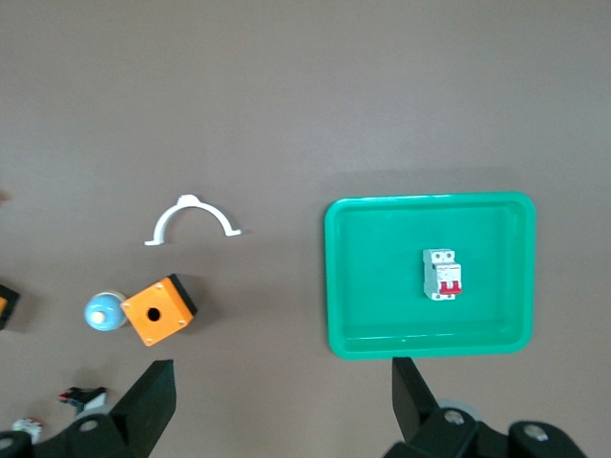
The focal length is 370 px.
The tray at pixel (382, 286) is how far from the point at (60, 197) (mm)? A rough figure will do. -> 547 mm
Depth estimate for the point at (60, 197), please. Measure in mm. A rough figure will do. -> 596 mm
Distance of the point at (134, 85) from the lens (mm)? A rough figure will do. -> 578 mm
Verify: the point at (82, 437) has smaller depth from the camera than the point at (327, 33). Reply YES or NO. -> YES
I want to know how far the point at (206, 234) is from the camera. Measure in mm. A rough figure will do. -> 605 mm
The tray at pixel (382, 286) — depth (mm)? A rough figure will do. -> 616 mm
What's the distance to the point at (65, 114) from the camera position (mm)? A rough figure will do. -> 582 mm
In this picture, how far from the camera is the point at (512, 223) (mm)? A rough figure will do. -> 603 mm
